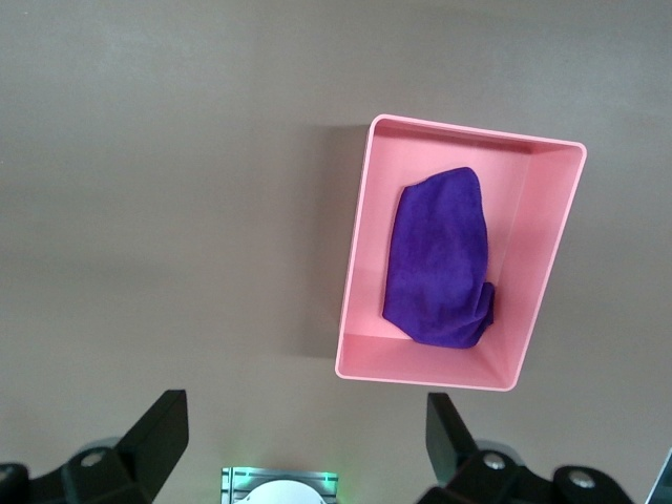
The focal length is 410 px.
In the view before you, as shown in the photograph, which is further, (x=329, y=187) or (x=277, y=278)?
(x=277, y=278)

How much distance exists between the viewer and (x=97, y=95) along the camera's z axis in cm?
49.1

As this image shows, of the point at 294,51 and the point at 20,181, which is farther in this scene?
the point at 20,181

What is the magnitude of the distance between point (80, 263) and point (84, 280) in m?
0.027

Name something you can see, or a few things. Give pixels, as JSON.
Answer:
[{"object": "pink bin", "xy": [356, 273]}]

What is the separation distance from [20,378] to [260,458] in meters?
0.389

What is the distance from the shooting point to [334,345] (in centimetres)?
61.6

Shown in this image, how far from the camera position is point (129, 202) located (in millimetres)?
533

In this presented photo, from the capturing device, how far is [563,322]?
62.1cm

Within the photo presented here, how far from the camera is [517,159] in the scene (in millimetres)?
535

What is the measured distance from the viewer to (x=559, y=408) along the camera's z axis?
26.39 inches

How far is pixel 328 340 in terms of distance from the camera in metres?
0.612

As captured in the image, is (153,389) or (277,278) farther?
(153,389)

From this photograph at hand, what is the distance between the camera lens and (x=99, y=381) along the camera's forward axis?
24.23 inches

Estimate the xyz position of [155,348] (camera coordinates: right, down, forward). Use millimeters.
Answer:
(-272, 141, 602)

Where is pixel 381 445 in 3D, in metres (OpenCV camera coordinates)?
(0.072, 0.323, 0.679)

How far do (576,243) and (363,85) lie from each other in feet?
1.231

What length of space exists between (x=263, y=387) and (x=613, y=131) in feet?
2.024
